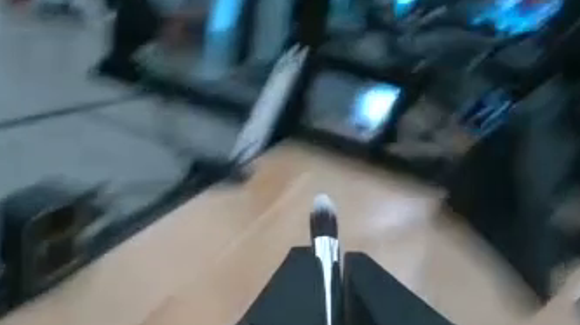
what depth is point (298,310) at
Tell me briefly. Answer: 7.9 cm.
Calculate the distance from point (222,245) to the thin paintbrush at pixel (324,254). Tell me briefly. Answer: Somewhere around 31.4 cm.
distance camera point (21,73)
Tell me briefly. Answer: Roughly 344.1 cm.
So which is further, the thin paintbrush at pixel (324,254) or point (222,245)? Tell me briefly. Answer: Probably point (222,245).
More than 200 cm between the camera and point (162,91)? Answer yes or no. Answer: no
